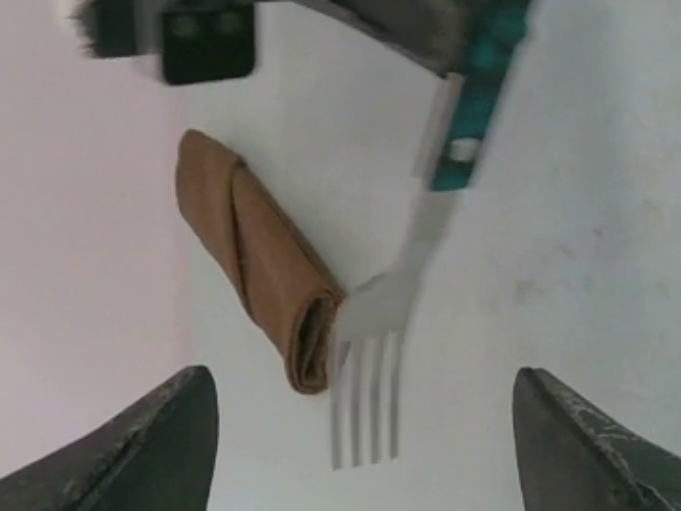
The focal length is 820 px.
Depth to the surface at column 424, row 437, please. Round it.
The image puts the surface at column 424, row 437 at a depth of 44 centimetres.

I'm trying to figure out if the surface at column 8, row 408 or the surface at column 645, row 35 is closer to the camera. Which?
Comparing the surface at column 8, row 408 and the surface at column 645, row 35, the smaller distance from the camera belongs to the surface at column 645, row 35.

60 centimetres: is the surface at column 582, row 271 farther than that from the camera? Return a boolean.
False

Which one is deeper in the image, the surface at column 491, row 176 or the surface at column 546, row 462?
Of the surface at column 546, row 462 and the surface at column 491, row 176, the one with the larger depth is the surface at column 491, row 176.

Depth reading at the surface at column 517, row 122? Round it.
In camera coordinates, the surface at column 517, row 122 has a depth of 39 centimetres.

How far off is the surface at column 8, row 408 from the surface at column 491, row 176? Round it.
The surface at column 491, row 176 and the surface at column 8, row 408 sit about 46 centimetres from each other.

